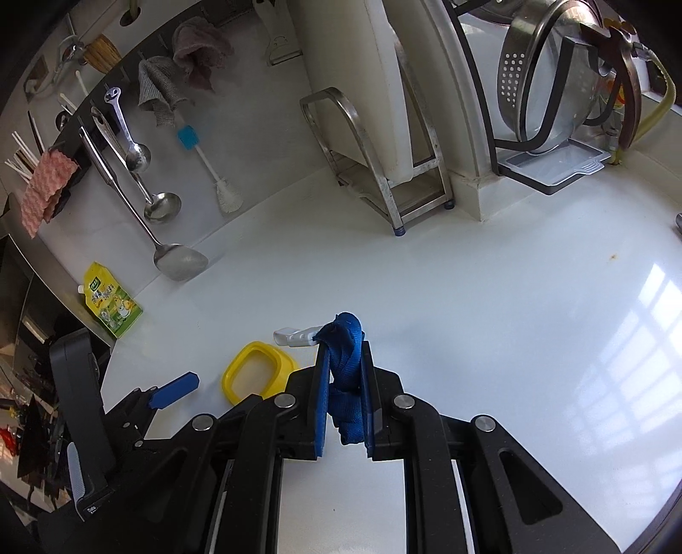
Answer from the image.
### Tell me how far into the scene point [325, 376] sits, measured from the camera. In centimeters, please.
9.2 centimeters

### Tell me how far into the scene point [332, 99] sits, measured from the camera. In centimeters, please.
19.0 centimeters

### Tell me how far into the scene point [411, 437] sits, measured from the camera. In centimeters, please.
6.3 centimeters

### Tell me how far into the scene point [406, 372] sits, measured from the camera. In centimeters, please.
17.6 centimeters

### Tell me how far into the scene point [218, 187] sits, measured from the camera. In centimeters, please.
39.4 centimeters

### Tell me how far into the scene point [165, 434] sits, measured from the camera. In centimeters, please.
21.8 centimeters

